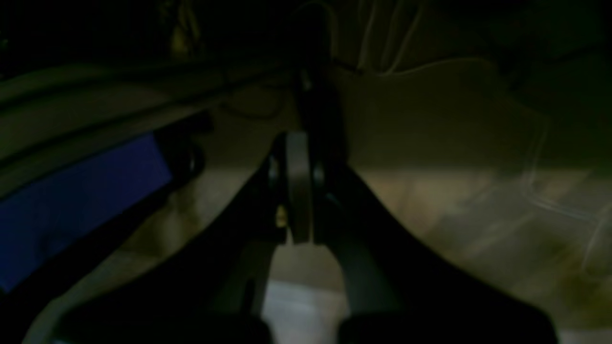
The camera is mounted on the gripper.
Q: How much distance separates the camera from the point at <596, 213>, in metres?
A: 0.172 metres
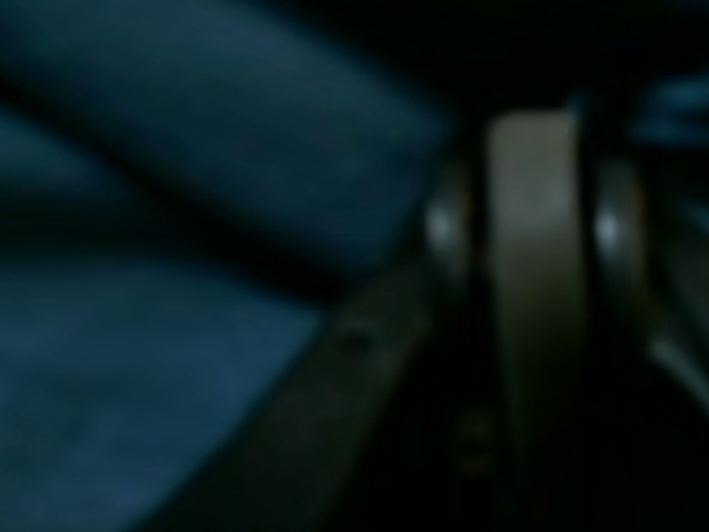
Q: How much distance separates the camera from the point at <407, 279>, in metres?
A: 0.094 metres
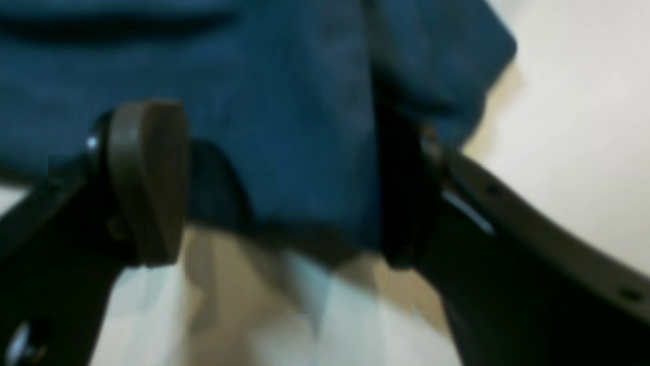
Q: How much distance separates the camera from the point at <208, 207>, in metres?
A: 0.108 metres
